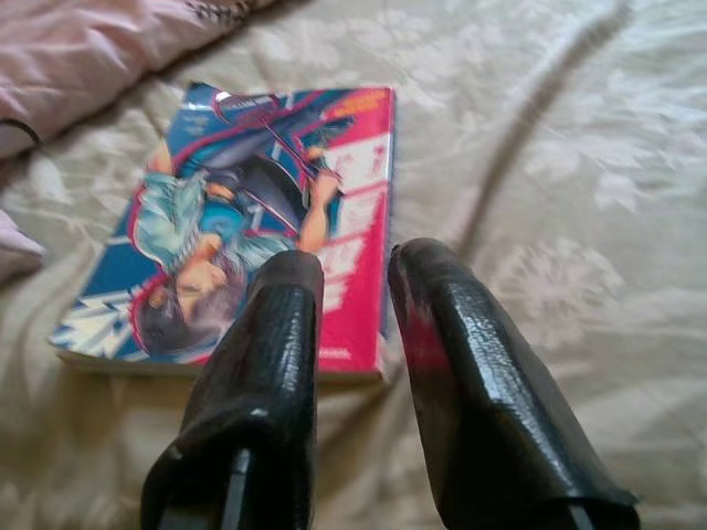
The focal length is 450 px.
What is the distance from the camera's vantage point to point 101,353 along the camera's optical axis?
0.634ft

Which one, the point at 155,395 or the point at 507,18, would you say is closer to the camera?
the point at 155,395

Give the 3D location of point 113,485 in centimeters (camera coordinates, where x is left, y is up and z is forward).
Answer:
(9.8, -9.2, 18.4)

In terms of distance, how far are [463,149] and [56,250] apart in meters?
0.241

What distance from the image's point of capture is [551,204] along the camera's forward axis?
0.787 feet

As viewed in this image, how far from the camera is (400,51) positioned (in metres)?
0.360

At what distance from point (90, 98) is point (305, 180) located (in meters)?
0.190

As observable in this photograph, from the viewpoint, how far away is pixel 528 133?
0.913ft

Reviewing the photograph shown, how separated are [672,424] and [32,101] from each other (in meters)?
0.397

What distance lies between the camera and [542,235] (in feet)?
0.746

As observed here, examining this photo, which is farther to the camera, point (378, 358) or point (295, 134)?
point (295, 134)

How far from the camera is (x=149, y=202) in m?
0.251

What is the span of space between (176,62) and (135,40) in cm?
4.3

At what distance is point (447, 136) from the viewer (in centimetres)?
28.0

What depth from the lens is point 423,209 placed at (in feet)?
0.787

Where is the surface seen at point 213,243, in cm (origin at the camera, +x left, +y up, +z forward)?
(7.0, 0.9, 22.8)

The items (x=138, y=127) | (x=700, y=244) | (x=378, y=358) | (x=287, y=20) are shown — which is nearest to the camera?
(x=378, y=358)

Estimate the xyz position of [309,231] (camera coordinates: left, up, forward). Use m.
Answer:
(0.021, 0.015, 0.228)

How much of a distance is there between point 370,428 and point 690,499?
115mm

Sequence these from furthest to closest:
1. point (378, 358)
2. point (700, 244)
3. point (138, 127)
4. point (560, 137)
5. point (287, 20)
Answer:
point (287, 20) > point (138, 127) > point (560, 137) > point (700, 244) > point (378, 358)

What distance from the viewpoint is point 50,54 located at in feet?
1.009

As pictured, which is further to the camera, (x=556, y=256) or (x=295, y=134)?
(x=295, y=134)

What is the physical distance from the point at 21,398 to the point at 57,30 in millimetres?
276
